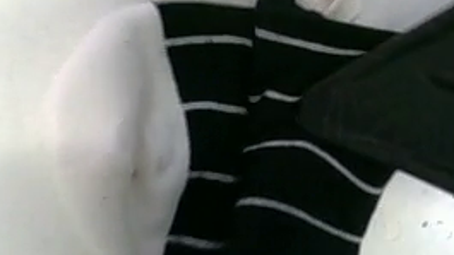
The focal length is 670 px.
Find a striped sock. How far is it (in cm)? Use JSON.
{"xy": [310, 194], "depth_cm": 18.1}
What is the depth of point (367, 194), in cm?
18.6
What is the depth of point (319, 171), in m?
0.180
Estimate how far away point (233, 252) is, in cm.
18.2
